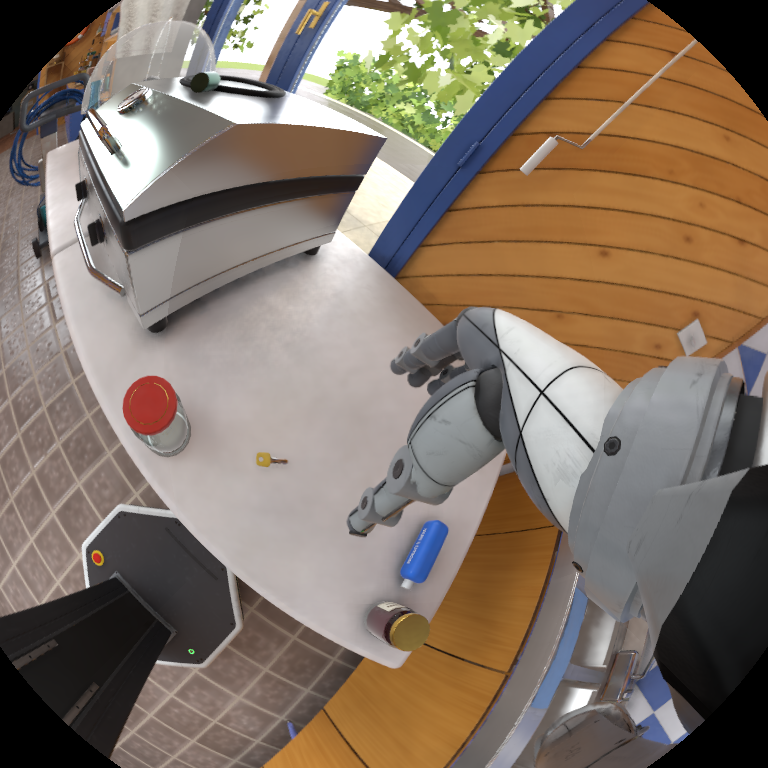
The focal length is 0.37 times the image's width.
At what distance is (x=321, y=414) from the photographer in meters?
0.475

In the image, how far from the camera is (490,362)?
89 mm

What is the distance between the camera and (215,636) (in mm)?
473

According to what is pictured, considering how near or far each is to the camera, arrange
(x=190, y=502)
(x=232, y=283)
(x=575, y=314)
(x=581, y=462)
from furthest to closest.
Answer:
(x=575, y=314), (x=232, y=283), (x=190, y=502), (x=581, y=462)

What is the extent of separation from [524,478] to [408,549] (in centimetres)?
45.4

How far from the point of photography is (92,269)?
11.05 inches

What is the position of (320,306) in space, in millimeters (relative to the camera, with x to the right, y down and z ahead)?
(-138, -169, 585)

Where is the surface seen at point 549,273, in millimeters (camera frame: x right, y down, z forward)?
(415, -277, 581)

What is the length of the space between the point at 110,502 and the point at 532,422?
4.279 feet

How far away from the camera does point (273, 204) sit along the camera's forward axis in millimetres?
375

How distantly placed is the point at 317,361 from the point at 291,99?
1.928 ft

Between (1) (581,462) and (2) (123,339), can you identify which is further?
(2) (123,339)

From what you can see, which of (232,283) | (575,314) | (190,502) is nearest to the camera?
(190,502)

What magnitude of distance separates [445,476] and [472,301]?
743 mm

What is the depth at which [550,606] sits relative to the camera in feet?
1.391

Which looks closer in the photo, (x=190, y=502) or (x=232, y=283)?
(x=190, y=502)

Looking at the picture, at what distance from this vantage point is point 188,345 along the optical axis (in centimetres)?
40.3

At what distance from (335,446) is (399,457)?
14.23 inches

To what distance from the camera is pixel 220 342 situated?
43.7cm

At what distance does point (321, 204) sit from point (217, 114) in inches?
11.78

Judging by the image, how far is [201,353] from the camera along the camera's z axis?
1.346 feet

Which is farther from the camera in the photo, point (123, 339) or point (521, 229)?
point (521, 229)

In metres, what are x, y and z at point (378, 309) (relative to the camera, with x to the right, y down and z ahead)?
(-0.013, -0.182, 0.669)
